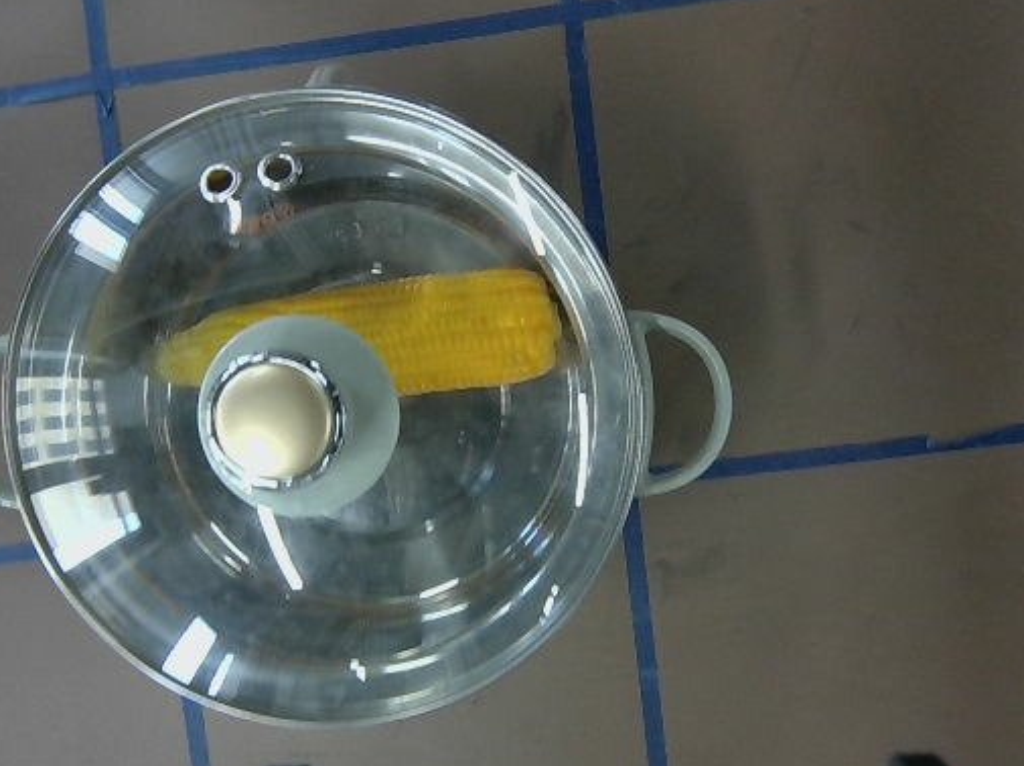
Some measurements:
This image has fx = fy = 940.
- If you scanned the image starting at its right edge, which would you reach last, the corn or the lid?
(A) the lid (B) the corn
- (A)
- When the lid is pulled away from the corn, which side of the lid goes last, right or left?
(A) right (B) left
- (A)
